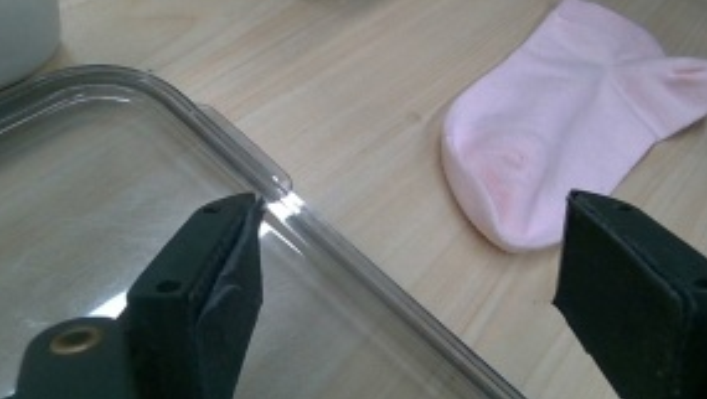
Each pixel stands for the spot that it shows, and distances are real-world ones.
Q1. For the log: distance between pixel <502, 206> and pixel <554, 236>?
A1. Approximately 23mm

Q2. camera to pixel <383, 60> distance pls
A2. Approximately 225mm

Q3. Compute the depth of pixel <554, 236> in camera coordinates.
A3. Approximately 197mm

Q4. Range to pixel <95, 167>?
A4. Approximately 160mm

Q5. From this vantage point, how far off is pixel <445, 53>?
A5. Approximately 239mm

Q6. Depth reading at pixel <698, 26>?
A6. Approximately 326mm

